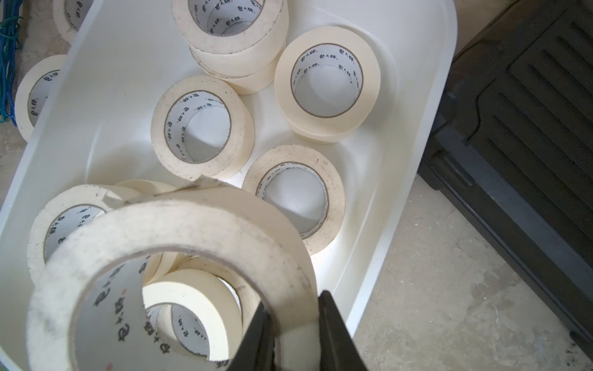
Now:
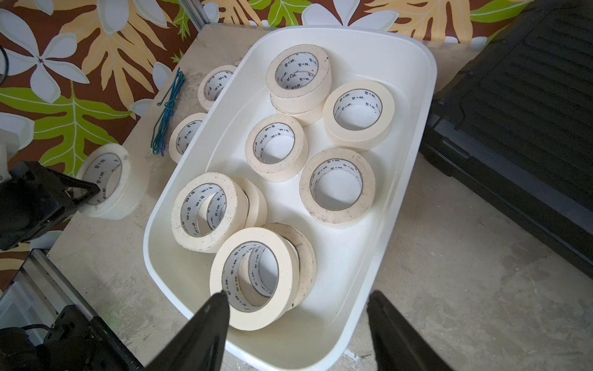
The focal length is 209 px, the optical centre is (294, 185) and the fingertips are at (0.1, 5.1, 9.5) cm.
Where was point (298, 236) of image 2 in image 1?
[240, 275]
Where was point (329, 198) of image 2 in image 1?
[282, 209]
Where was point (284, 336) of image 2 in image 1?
out of view
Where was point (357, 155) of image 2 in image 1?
[323, 159]
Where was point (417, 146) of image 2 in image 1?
[414, 171]
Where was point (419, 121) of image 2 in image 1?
[420, 128]
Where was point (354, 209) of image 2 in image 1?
[316, 240]
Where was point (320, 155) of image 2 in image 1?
[270, 154]
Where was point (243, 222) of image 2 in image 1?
[155, 267]
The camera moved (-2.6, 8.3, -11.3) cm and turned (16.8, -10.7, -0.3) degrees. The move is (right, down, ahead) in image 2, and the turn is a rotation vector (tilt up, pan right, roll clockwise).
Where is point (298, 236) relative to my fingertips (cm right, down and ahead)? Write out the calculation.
In image 1: (240, 275)
Lens distortion: small
Corrected for the turn = (240, 275) rotated by (-16.8, 10.7, 0.3) degrees = (273, 356)
Parallax in y = 356 − 236 = 120 px
Pixels from centre = 356 − 185 = 171 px
Depth = (focal length × move down − pixels from centre × move ahead) ÷ parallax = (209 × 8.3 − 171 × (-11.3)) ÷ 120 = (1734.7 − (-1932.3)) ÷ 120 = 3667 ÷ 120 = 30.6 cm
Right of the camera ≈ 0.6 cm
Down from the camera ≈ 7.0 cm
From the fingertips = (right, down, depth) − fingertips = (0.6, 7.0, 30.6) − (0.1, 5.1, 9.5) = (0.5, 1.9, 21.1) cm
Between the fingers? no
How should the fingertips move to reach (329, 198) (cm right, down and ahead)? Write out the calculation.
In image 1: (282, 209)
Lens distortion: small
Corrected for the turn = (282, 209) rotated by (-16.8, 10.7, 0.3) degrees = (322, 276)
Parallax in y = 276 − 198 = 78 px
Pixels from centre = 276 − 185 = 91 px
Depth = (focal length × move down − pixels from centre × move ahead) ÷ parallax = (209 × 8.3 − 91 × (-11.3)) ÷ 78 = (1734.7 − (-1028.3)) ÷ 78 = 2763 ÷ 78 = 35.4 cm
Right of the camera = (x − centre x) × depth ÷ focal length = (329 − 294) × 35.4 ÷ 209 = 5.9 cm
Down from the camera = (y − centre y) × depth ÷ focal length = (198 − 185) × 35.4 ÷ 209 = 2.2 cm
From the fingertips = (right, down, depth) − fingertips = (5.9, 2.2, 35.4) − (0.1, 5.1, 9.5) = (5.8, -2.9, 25.9) cm
Between the fingers? no
